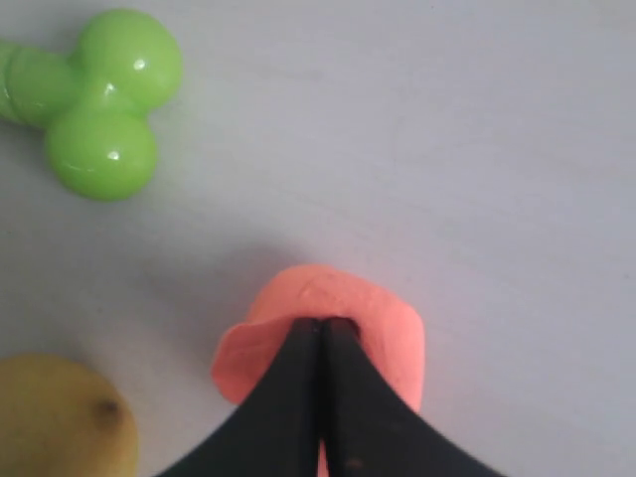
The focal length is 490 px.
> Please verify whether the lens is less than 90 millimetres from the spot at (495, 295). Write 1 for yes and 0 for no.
0
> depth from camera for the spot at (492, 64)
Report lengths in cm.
Maybe 15 centimetres.
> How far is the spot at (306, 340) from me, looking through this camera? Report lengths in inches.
It's 4 inches away.
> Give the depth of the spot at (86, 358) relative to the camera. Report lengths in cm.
It's about 17 centimetres away.
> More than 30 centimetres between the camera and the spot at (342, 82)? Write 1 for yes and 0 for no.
0
